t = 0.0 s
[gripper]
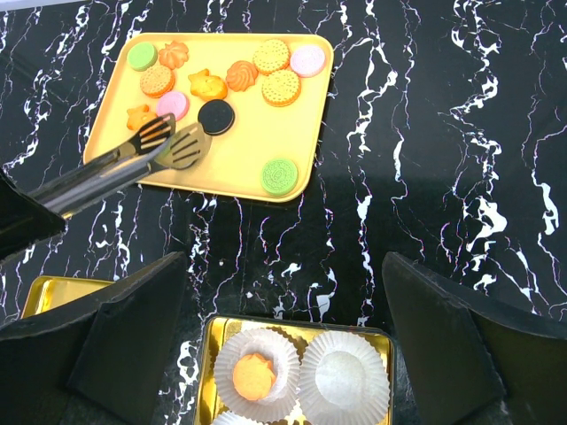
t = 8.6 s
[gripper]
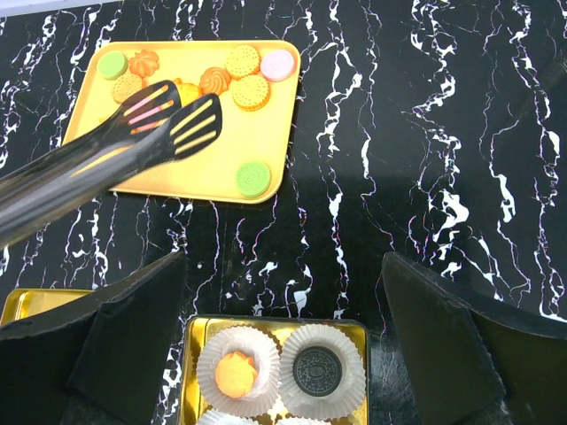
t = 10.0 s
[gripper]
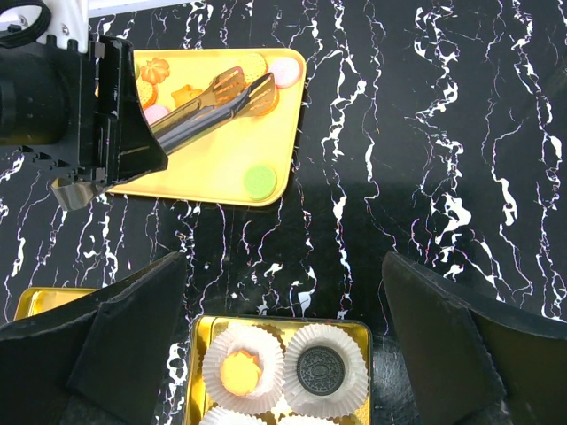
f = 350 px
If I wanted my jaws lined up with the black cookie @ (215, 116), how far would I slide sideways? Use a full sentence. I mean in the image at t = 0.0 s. Seen from the wrist camera, the black cookie @ (215, 116) is offset from the fingertips by 86mm to the left.
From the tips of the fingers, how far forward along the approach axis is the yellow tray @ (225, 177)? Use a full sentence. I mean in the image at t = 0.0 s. The forward offset of the yellow tray @ (225, 177) from the gripper's fingertips along the gripper's pointing direction is 223mm.
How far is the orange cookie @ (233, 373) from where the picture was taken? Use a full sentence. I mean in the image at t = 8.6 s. From where the picture was taken, the orange cookie @ (233, 373) is about 340mm away.
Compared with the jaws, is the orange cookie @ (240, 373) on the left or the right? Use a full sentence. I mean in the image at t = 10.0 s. To line up with the orange cookie @ (240, 373), the gripper must shift left.
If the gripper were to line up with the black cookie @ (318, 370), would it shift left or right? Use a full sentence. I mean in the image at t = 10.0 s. The black cookie @ (318, 370) lies to the gripper's right.
